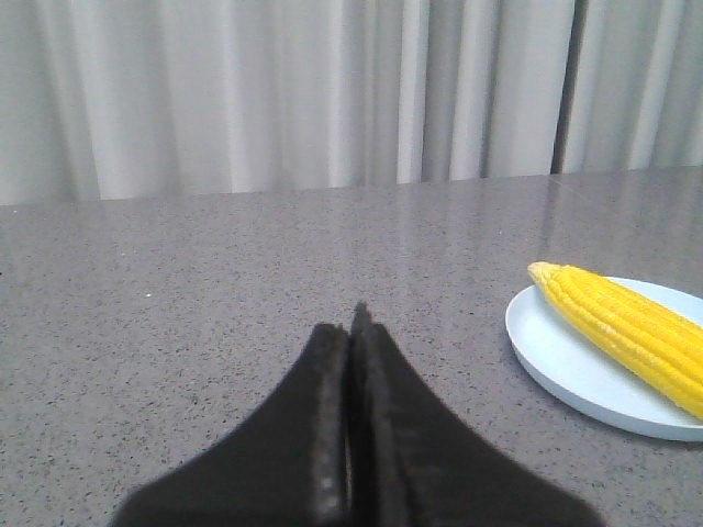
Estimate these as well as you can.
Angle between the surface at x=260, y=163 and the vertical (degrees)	1
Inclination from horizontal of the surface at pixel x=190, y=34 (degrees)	90
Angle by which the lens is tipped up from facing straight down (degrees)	64
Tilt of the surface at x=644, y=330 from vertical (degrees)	59
